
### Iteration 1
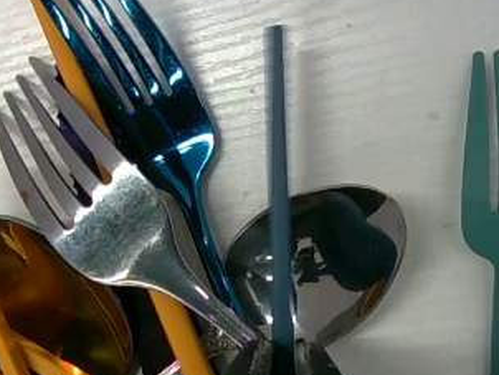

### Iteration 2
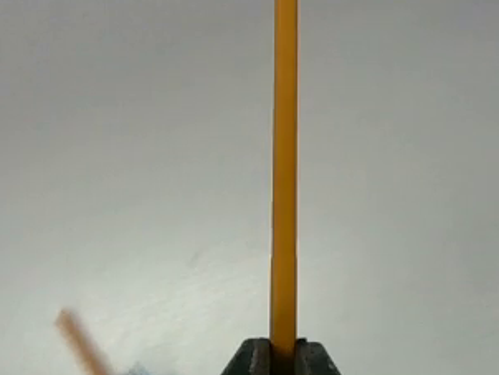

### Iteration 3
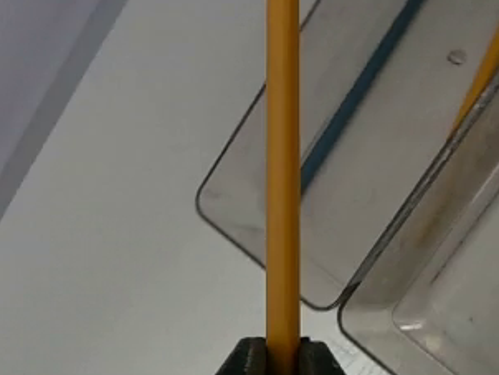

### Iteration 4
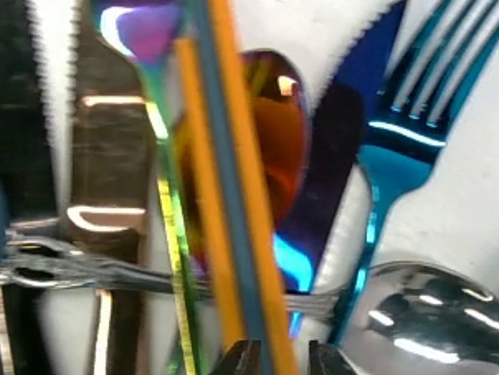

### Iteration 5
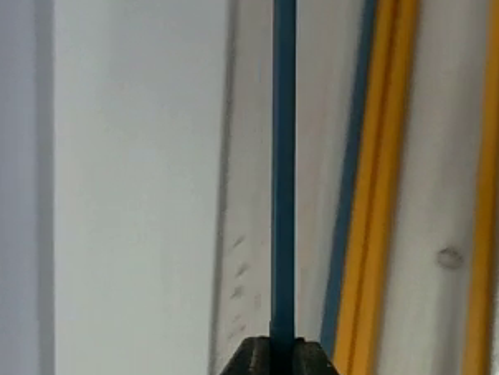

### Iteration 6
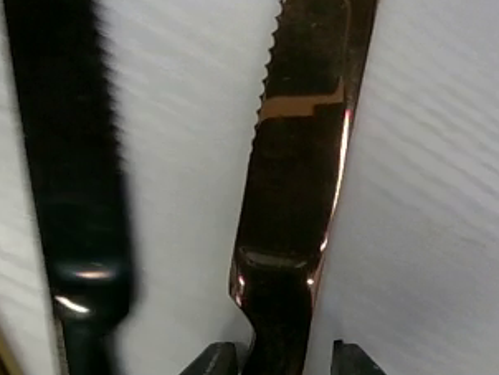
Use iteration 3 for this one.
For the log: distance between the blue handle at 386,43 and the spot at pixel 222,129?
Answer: 3.7 inches
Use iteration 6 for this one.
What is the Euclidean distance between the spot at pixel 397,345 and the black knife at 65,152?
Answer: 3.3 inches
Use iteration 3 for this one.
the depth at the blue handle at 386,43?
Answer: 12.1 inches
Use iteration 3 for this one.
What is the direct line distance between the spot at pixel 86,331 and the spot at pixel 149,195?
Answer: 3.4 inches
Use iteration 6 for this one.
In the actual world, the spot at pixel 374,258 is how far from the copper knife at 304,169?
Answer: 1.0 inches
